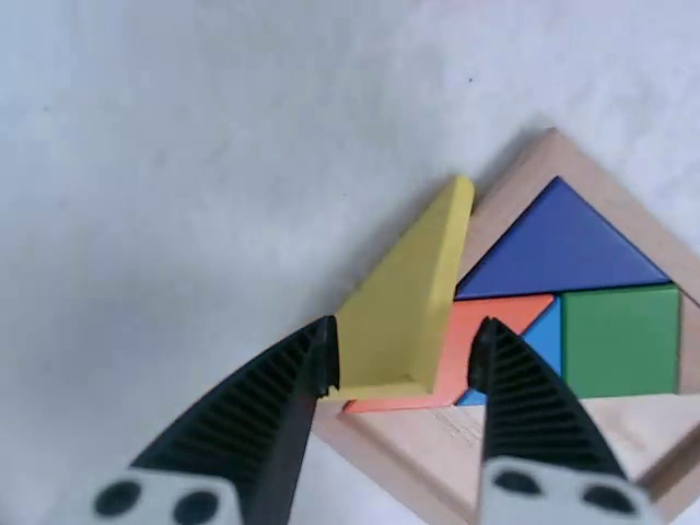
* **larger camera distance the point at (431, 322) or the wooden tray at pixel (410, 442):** The wooden tray at pixel (410, 442).
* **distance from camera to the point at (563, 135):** 15 centimeters.
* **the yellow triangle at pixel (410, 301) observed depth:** 14 centimeters.
